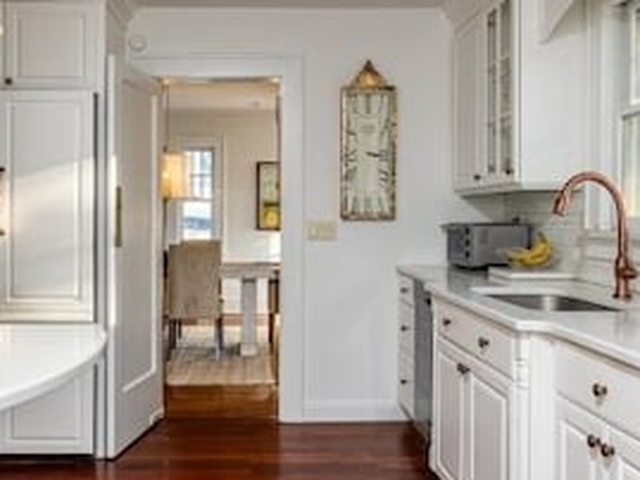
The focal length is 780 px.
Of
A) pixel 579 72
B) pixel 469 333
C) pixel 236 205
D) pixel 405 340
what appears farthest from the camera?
pixel 236 205

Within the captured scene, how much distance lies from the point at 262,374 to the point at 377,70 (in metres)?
2.49

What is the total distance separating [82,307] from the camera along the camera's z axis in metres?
3.72

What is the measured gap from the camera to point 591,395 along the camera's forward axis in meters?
1.98

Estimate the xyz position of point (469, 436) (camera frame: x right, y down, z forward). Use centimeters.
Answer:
(53, 70, 282)

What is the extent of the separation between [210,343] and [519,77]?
4625 mm

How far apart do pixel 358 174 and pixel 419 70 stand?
718 millimetres

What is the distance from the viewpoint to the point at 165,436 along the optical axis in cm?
419

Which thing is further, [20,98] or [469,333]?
[20,98]

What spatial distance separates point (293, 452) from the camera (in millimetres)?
3941

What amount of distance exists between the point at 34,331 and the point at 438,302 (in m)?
1.86

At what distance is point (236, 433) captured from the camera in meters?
4.26

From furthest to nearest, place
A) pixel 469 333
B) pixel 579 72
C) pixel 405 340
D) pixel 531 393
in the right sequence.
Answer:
pixel 405 340
pixel 579 72
pixel 469 333
pixel 531 393

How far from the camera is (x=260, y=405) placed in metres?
4.91

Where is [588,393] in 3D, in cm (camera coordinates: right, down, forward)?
(68, 39, 200)

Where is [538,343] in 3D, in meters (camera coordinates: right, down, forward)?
(0.63, 0.30, 2.28)

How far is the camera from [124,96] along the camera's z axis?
389 cm

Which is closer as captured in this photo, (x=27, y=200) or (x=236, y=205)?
(x=27, y=200)

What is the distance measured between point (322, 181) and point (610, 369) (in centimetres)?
288

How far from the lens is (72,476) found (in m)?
3.55

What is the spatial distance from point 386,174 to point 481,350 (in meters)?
2.06

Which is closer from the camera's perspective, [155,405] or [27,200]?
[27,200]

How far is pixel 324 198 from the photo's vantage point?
4.59 metres
